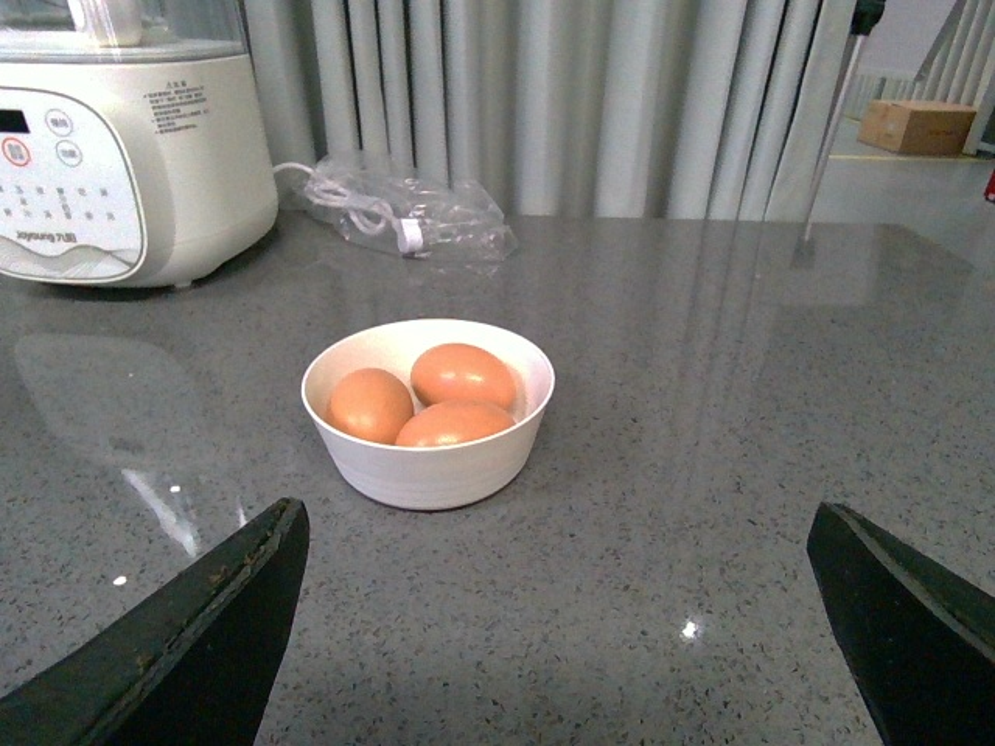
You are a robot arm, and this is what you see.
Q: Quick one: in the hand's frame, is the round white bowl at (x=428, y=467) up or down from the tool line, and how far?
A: down 8.8 centimeters
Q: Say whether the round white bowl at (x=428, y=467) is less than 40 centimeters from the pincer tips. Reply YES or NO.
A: YES
